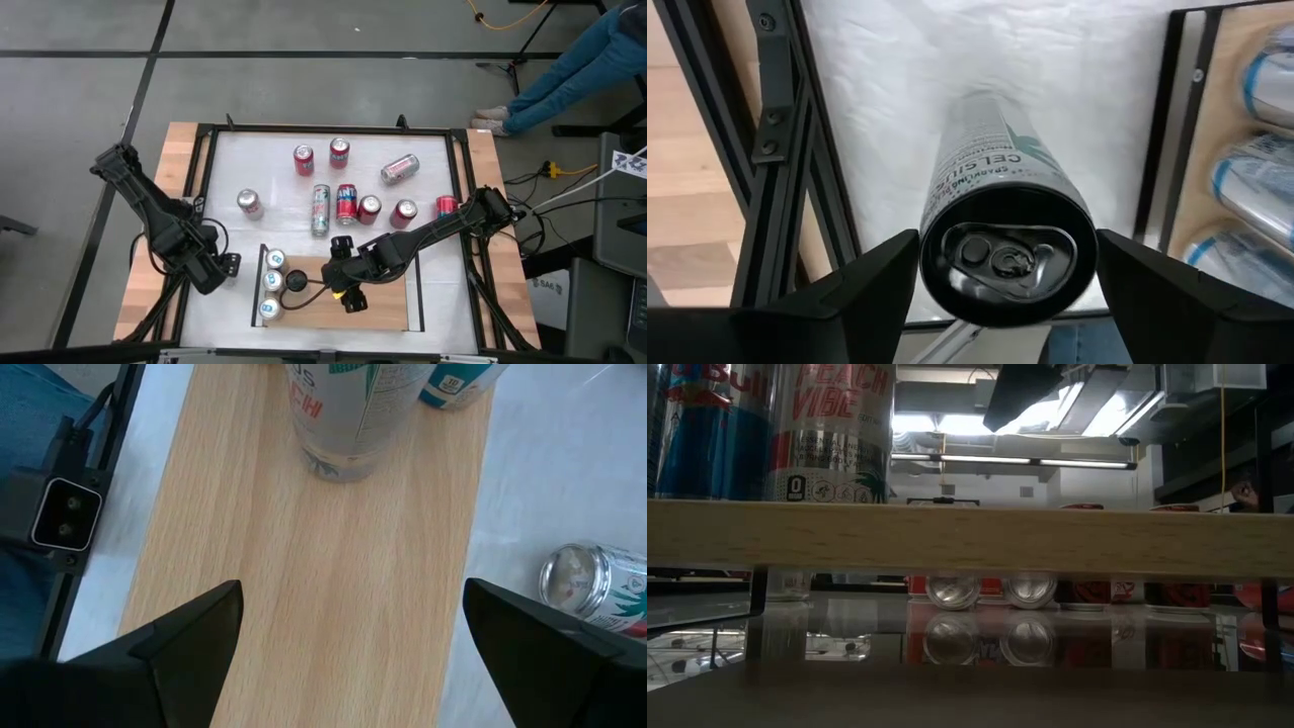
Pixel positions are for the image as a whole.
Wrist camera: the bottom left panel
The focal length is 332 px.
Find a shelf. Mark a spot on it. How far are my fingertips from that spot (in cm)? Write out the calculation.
Where the fingertips would meet: pixel (354, 602), depth ≈ 10.9 cm
Shelf: pixel (323, 566), depth ≈ 19.7 cm
Forward = object depth - fingertip depth = 19.7 - 10.9 = 8.8 cm
Right of the fingertips ≈ -1.0 cm
Down from the fingertips ≈ -0.6 cm
Straight-line distance = √(forward² + right² + down²) = √(8.8² + (-1.0)² + (-0.6)²) = 8.9 cm
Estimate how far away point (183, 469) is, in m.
0.200
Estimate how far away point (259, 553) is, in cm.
19.7
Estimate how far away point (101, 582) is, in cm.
23.6
